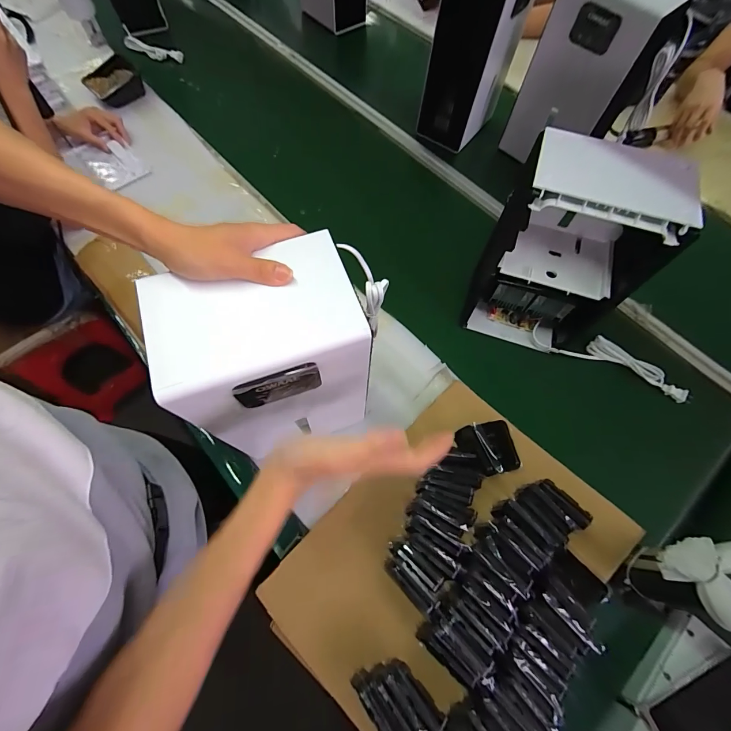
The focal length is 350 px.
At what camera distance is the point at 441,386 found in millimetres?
672

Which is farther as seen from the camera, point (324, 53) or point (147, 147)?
point (324, 53)

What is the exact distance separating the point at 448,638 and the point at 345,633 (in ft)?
0.520

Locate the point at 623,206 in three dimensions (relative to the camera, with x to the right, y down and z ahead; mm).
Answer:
(316, -195, 429)

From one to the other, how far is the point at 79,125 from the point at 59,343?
632mm

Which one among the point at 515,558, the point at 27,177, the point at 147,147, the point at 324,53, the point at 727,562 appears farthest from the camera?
the point at 324,53

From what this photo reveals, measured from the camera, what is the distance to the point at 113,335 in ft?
3.716

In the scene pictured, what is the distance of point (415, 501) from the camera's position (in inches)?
21.41

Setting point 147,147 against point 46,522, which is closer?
point 46,522

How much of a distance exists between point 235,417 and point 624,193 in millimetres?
536

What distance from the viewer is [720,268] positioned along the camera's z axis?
685 millimetres

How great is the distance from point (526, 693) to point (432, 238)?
0.895 m

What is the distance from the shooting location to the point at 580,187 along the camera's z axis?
0.431 meters

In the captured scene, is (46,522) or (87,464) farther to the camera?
(87,464)

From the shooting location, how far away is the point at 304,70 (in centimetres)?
114.6

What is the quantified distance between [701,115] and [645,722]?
4.266ft

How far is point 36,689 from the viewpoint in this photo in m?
0.217

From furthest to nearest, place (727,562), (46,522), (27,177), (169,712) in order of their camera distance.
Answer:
(727,562), (27,177), (169,712), (46,522)

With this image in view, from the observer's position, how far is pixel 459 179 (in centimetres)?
92.2

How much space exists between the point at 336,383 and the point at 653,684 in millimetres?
597

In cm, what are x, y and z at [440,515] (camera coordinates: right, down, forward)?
(11.3, 22.6, 52.7)

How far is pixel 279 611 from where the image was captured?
520mm

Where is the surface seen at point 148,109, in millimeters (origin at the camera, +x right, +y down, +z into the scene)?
(-631, -743, 1016)
